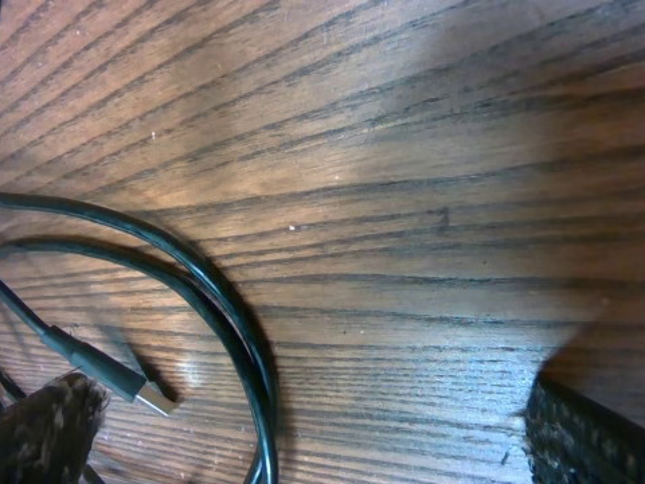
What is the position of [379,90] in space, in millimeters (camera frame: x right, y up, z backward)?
(12, 31, -89)

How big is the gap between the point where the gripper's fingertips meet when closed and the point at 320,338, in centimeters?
2.3

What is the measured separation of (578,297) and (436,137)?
42 mm

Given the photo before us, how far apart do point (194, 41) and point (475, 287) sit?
0.086 meters

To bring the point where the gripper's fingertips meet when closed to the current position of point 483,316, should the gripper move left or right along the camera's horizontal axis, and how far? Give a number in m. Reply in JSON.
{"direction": "right", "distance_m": 0.036}

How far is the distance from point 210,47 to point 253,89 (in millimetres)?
15

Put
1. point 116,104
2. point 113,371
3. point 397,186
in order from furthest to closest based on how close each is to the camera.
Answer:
point 113,371, point 116,104, point 397,186

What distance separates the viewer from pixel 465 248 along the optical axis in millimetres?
92

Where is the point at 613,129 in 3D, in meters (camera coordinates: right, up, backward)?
(0.050, 0.019, -0.075)

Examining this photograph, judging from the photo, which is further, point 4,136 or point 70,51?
point 4,136

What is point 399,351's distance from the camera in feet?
0.353

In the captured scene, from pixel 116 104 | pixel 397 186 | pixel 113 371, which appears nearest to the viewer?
pixel 397 186

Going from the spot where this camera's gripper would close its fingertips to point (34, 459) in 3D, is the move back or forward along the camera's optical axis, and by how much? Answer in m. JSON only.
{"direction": "back", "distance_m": 0.023}

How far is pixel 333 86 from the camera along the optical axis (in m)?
0.092

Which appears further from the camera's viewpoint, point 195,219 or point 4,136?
point 4,136

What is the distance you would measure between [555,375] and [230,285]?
0.274ft

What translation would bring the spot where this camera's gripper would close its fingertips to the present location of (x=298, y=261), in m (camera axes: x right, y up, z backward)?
(-0.005, 0.029, -0.016)

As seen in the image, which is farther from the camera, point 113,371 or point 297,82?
point 113,371

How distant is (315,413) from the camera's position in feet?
0.417

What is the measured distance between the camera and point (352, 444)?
0.409 feet

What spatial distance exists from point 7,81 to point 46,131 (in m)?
0.020

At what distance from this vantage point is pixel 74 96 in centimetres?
12.5

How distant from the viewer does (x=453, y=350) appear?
0.101 m

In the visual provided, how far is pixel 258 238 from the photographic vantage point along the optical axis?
0.114m

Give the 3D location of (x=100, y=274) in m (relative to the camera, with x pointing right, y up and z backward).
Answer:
(-0.076, -0.011, -0.147)

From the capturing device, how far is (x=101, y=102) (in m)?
0.121

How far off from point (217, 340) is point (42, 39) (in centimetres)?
10.1
